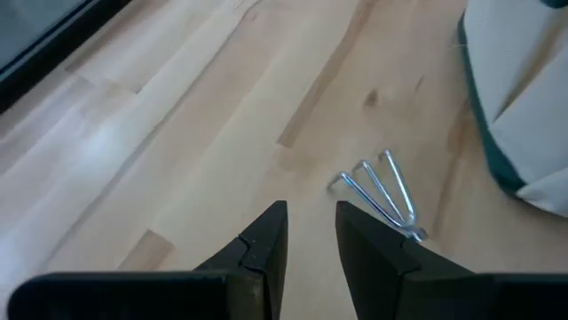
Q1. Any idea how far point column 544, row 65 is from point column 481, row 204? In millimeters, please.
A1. 85 millimeters.

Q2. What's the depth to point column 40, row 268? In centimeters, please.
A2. 18.4 centimeters.

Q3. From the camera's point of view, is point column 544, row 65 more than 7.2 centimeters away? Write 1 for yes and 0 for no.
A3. 1

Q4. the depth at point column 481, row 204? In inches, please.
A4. 7.1 inches.

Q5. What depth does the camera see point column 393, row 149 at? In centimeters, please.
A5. 20.3 centimeters.

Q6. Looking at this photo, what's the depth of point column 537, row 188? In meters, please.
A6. 0.156 meters.

